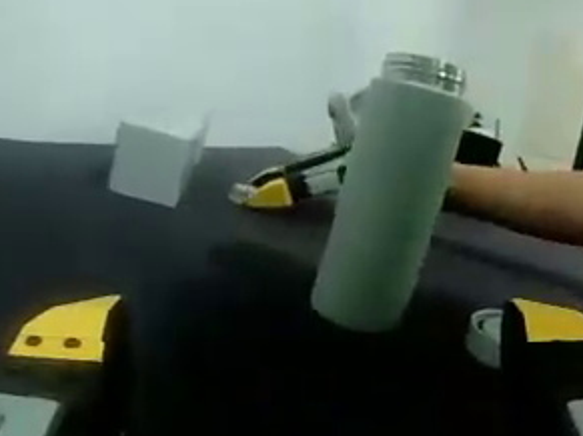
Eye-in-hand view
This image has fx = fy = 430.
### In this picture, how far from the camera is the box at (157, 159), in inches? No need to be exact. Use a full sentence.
Relative to the camera, the box at (157, 159) sits at a depth of 14 in.

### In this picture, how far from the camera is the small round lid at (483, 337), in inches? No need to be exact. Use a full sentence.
Relative to the camera, the small round lid at (483, 337) sits at a depth of 9 in.

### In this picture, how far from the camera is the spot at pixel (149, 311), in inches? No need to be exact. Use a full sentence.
Relative to the camera, the spot at pixel (149, 311) sits at a depth of 8 in.

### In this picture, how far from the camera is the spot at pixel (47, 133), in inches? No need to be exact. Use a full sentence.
Relative to the camera, the spot at pixel (47, 133) sits at a depth of 19 in.

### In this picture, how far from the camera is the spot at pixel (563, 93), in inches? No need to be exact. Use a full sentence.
Relative to the camera, the spot at pixel (563, 93) sits at a depth of 79 in.

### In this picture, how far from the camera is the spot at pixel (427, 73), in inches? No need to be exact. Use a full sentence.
Relative to the camera, the spot at pixel (427, 73) sits at a depth of 8 in.

